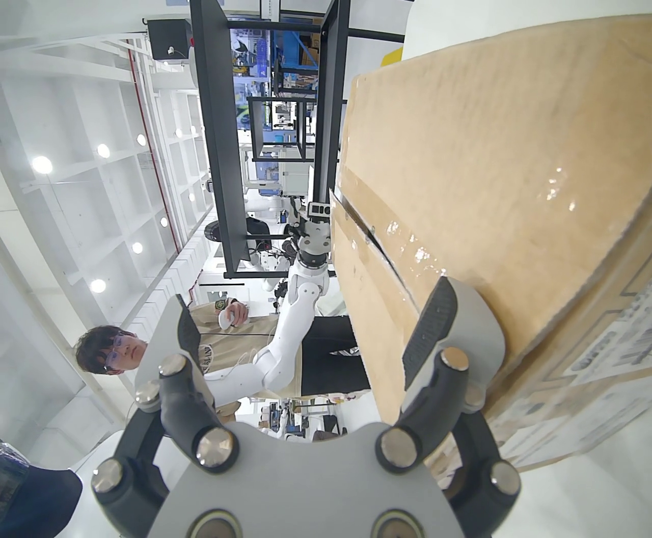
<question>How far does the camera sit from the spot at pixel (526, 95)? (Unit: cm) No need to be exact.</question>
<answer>8 centimetres</answer>
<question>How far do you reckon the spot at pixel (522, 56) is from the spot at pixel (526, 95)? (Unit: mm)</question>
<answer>14 millimetres</answer>
